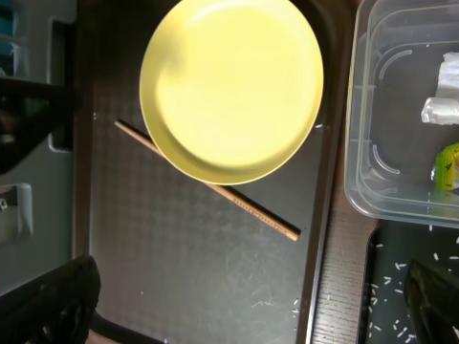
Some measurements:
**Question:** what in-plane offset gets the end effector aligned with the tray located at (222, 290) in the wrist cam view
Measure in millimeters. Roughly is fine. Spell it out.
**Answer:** twenty-eight millimetres to the left, one hundred eighty-four millimetres down

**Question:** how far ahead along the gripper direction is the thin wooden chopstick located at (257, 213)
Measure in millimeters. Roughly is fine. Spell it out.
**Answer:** one hundred ninety-two millimetres

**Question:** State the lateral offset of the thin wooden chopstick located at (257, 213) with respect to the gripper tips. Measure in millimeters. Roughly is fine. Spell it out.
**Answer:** nine millimetres to the right

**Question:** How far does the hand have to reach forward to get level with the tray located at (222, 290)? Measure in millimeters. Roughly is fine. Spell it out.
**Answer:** one hundred seventy-eight millimetres

